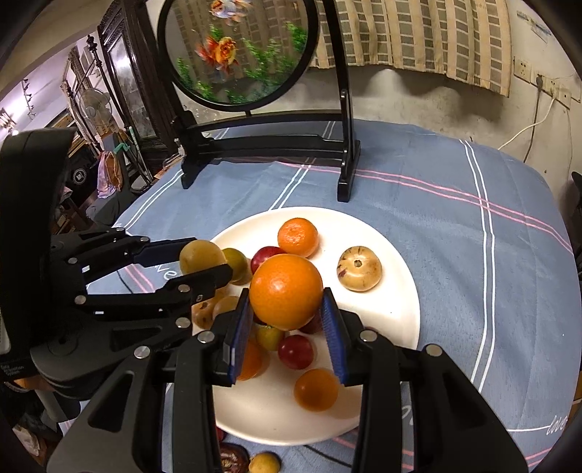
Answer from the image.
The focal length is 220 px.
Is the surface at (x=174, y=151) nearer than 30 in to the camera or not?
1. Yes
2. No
2. No

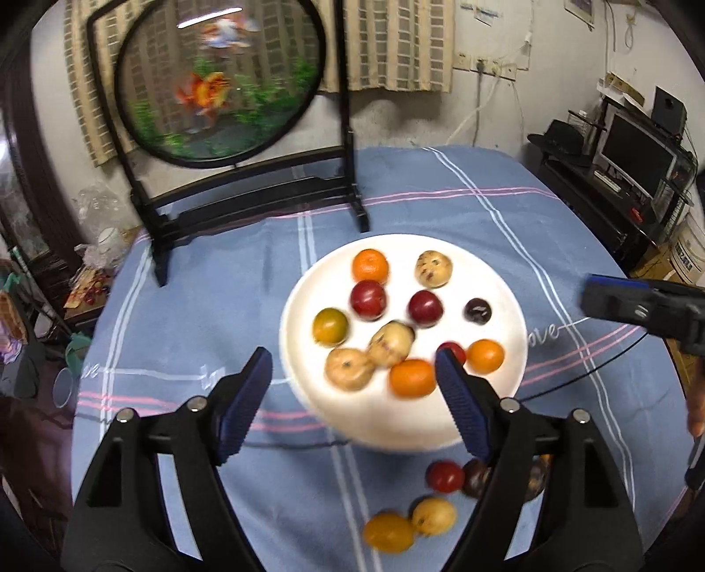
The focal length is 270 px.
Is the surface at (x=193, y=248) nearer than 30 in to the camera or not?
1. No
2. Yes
2. Yes

